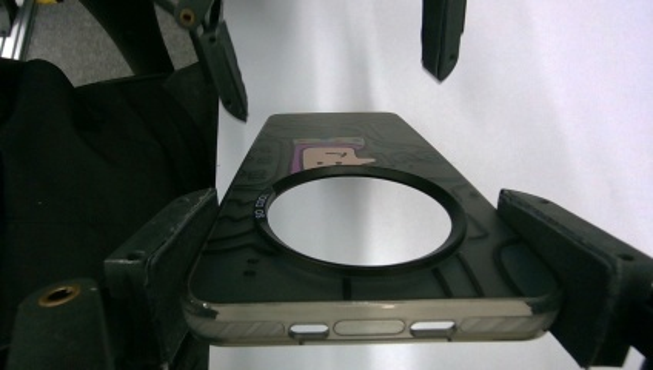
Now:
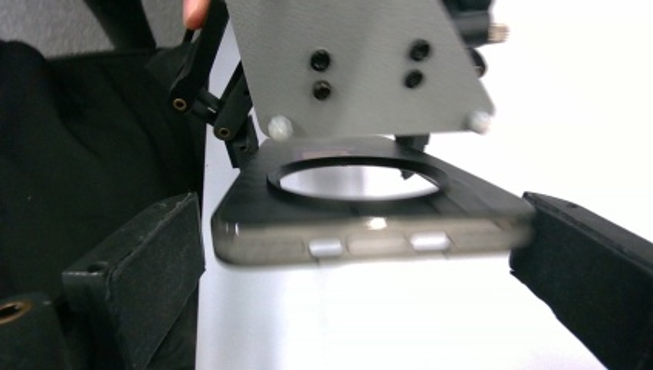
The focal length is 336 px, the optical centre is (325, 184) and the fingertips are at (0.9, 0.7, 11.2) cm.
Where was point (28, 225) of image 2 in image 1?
[38, 230]
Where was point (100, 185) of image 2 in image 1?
[112, 192]
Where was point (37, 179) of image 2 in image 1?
[49, 185]
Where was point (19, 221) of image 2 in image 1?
[29, 225]
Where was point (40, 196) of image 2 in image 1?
[51, 202]
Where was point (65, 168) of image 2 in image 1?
[77, 175]
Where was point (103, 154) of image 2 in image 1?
[116, 162]
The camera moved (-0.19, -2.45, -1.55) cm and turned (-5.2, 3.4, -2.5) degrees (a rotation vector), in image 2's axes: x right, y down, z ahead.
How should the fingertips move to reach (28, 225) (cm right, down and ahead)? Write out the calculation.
Same point in image 1: (38, 230)
Lens distortion: small
Corrected for the turn = (38, 230) rotated by (5.2, -3.4, 2.5) degrees = (3, 187)
Parallax in y = 187 − 225 = -38 px
Pixels from centre = 187 − 184 = 3 px
Depth = (focal length × move down − pixels from centre × move ahead) / parallax = (336 × (-2.45) − 3 × (-1.55)) / (-38) = (-823.2 − (-4.65)) / (-38) = -818.55 / (-38) = 21.5 cm
Right of the camera ≈ -19.2 cm
Down from the camera ≈ 2.7 cm
From the fingertips = (right, down, depth) − fingertips = (-19.2, 2.7, 21.5) − (0.9, 0.7, 11.2) = (-20.1, 2.0, 10.3) cm
Between the fingers? no
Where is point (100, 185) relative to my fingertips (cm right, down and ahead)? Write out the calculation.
Same point in image 1: (112, 192)
Lens distortion: small
Corrected for the turn = (112, 192) rotated by (5.2, -3.4, 2.5) degrees = (83, 151)
Parallax in y = 151 − 185 = -34 px
Pixels from centre = 151 − 184 = -33 px
Depth = (focal length × move down − pixels from centre × move ahead) / parallax = (336 × (-2.45) − (-33) × (-1.55)) / (-34) = (-823.2 − 51.15) / (-34) = -874.35 / (-34) = 25.7 cm
Right of the camera ≈ -17.4 cm
Down from the camera ≈ 0.1 cm
From the fingertips = (right, down, depth) − fingertips = (-17.4, 0.1, 25.7) − (0.9, 0.7, 11.2) = (-18.3, -0.6, 14.5) cm
Between the fingers? no
